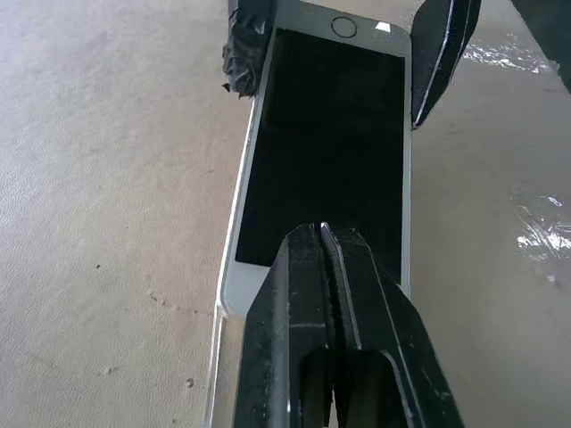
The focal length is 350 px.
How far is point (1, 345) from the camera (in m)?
0.095
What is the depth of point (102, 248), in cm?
11.4
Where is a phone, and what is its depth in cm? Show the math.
Position in the image: (326, 156)
Opposite edges: (242, 158), (410, 160)
Size in the image = √((410 − 242)² + (160 − 158)²) = 168 px
Real size ≈ 5.9 cm
Distance from the camera = focal length × real size / size in the image = 350 × 5.9 / 168 = 12.3 cm
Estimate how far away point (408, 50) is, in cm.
13.7
